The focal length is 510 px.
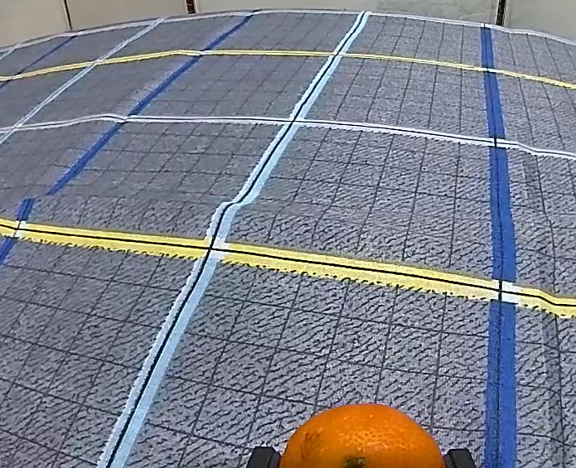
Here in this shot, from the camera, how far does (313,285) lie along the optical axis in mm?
170

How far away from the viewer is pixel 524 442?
0.117 metres

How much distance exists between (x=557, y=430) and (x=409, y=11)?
2.402 feet

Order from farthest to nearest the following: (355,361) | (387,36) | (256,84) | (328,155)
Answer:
1. (387,36)
2. (256,84)
3. (328,155)
4. (355,361)

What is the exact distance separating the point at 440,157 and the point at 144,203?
13.4cm

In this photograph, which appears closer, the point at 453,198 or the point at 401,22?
the point at 453,198

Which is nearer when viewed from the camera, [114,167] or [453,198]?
[453,198]

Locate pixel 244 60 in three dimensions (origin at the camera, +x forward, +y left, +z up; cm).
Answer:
(35.1, 3.4, 12.5)

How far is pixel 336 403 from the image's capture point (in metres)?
0.134

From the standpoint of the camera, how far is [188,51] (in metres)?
0.381

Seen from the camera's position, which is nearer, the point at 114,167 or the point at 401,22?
the point at 114,167

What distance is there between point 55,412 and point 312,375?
82mm

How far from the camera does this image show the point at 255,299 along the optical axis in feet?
0.554

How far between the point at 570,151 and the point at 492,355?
14.7 cm

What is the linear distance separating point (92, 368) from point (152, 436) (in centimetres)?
3.6

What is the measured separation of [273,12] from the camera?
1.481 feet

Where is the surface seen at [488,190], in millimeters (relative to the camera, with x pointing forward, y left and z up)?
(206, -84, 21)

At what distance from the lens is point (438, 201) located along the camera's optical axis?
0.202 m

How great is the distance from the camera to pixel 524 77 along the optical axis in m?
0.308

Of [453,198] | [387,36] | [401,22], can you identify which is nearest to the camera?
[453,198]

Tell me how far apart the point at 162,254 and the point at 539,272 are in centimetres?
13.9

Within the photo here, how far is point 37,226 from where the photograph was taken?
0.219 metres

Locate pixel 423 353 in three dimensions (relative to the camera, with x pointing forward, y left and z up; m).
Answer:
(0.144, -0.040, -0.035)
